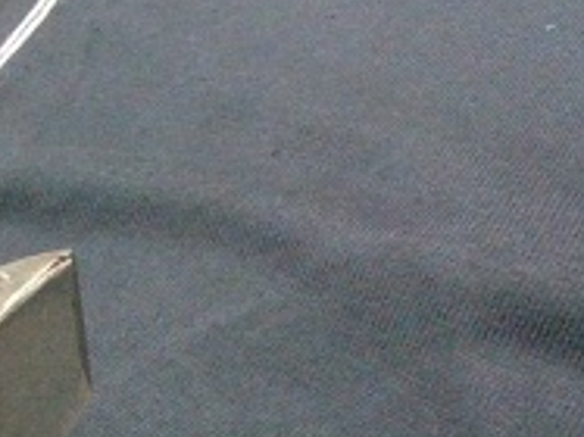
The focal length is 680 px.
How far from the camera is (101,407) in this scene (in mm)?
166

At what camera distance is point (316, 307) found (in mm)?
170

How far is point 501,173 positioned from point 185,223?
90 mm

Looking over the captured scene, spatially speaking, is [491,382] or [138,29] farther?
[138,29]

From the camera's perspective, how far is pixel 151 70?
252 millimetres

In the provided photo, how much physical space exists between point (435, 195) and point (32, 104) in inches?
5.93

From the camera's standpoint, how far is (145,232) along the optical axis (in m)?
0.20

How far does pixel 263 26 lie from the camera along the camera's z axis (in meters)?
0.25

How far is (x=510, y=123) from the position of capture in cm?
19.4

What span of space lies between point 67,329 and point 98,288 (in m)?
0.10

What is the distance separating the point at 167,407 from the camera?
162 mm

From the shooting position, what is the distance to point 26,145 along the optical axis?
0.766 ft

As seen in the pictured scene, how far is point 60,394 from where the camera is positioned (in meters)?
0.09

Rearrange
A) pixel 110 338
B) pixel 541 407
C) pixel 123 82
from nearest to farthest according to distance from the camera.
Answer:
pixel 541 407
pixel 110 338
pixel 123 82

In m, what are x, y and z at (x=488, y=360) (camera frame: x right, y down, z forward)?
(0.045, 0.032, 0.150)

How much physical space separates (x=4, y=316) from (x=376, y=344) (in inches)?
3.89

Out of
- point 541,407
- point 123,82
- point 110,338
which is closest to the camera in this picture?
point 541,407

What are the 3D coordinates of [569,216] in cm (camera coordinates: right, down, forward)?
(7.2, 0.0, 16.9)

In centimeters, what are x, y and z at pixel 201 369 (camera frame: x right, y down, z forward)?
(-2.1, 3.7, 16.7)

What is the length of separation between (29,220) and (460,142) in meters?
0.13

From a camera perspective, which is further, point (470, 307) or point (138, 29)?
point (138, 29)

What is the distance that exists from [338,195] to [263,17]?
9.8cm
